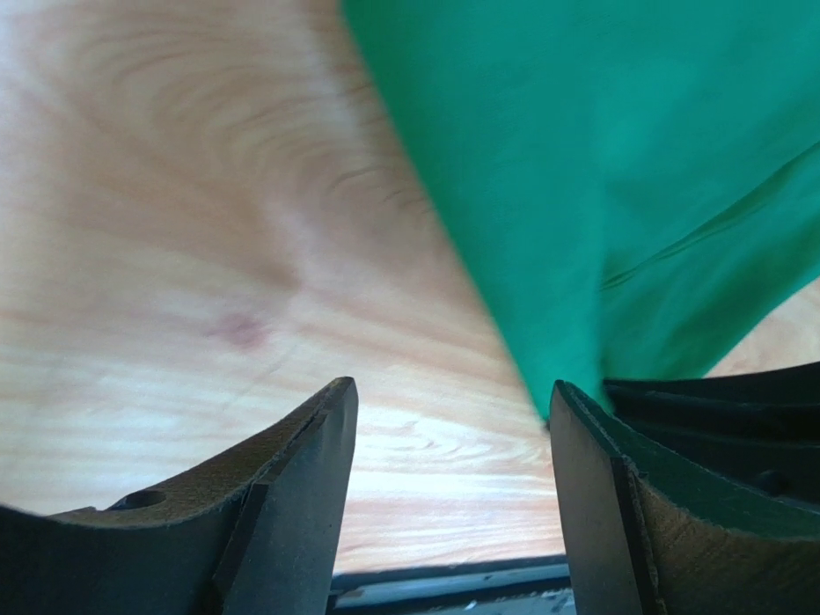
Quick one: lateral offset from the jaws to the green cloth located at [669, 148]?

Maybe 7.6 cm right.

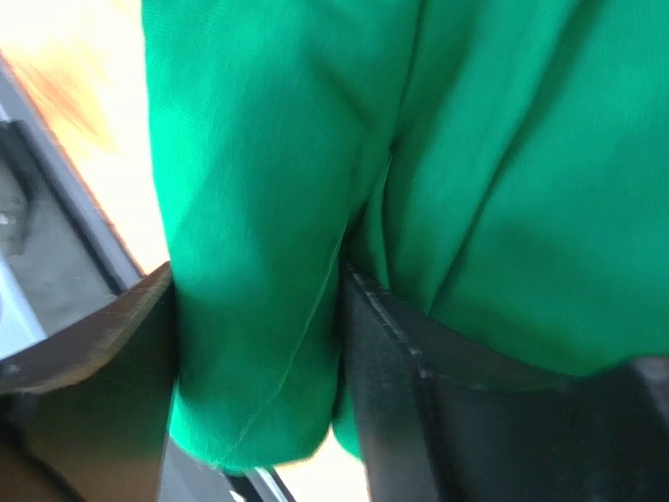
Quick one: lateral offset from the jaws to the green cloth located at [465, 108]?

Maybe 4.7 cm right.

